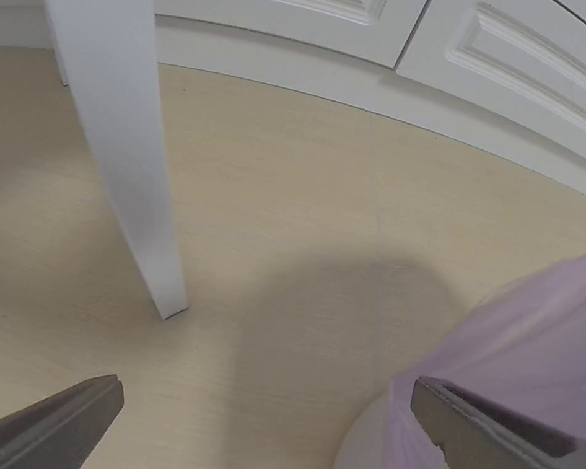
[request] How much is the distance from the surface at (x=205, y=238) to the surface at (x=228, y=109)? No need to be exact.
[reply] approx. 0.20 m
[request] Find the depth of the surface at (x=201, y=391). No need to be exact.
[reply] approx. 0.24 m
[request] Give the depth of the surface at (x=35, y=64) relative to the camera. No need to be exact.
[reply] approx. 0.37 m
[request] Compare the depth of the surface at (x=547, y=202) and the surface at (x=228, y=109); which is closer to the camera?
[reply] the surface at (x=228, y=109)
